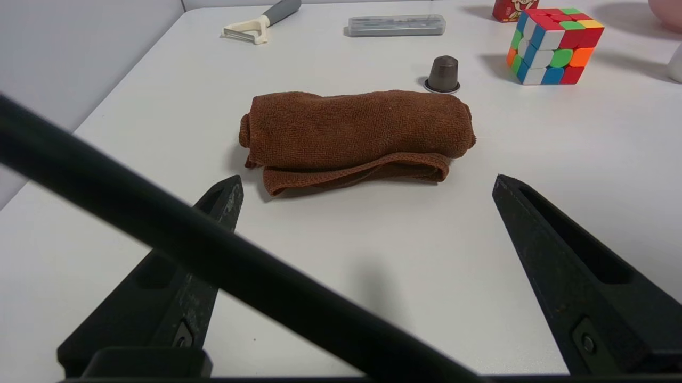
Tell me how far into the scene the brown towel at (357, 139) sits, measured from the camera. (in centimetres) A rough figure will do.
About 23 cm.
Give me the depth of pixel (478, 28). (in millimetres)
About 462 mm.
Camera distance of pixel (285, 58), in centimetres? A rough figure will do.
About 41 cm.
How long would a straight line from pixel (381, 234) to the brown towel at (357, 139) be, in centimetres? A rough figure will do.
About 7 cm.
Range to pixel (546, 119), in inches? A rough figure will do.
About 12 in.
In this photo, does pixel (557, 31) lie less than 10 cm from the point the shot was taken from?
No.
